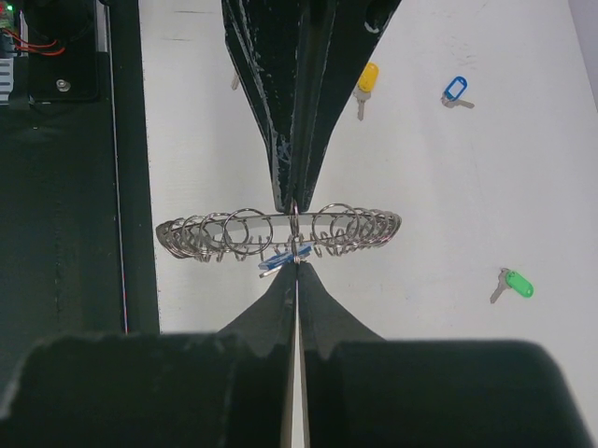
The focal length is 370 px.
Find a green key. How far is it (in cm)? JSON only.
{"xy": [516, 280], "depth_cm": 50.0}
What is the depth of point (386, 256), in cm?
47.0
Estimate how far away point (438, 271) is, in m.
0.483
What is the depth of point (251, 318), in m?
0.089
